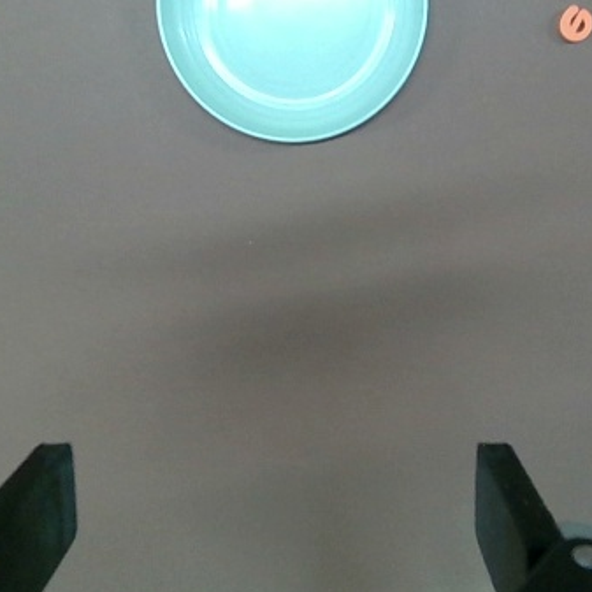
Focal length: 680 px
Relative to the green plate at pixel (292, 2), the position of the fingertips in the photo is lower.
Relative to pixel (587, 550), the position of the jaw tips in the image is higher.
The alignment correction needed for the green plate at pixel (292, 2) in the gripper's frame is 1.1 cm to the left and 18.0 cm up.
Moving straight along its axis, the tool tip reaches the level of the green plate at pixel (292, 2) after 36.4 cm.
